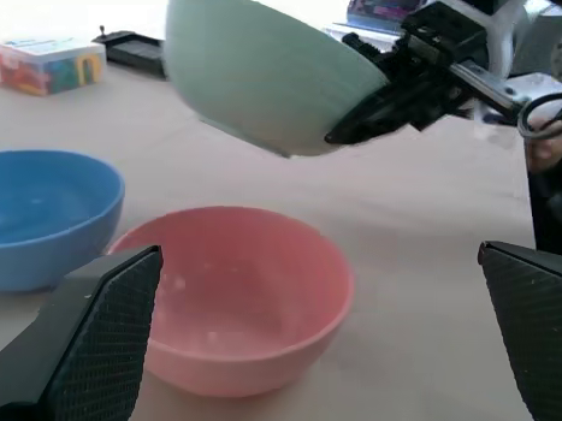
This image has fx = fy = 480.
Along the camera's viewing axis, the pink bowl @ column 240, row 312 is 0.29 meters out.
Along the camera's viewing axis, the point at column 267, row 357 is 0.20 meters out.
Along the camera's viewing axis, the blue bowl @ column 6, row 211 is 0.36 meters out.
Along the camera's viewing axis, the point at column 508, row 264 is 0.09 meters out.
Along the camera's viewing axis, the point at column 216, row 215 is 0.30 meters out.
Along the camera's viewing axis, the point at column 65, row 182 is 0.36 meters out.
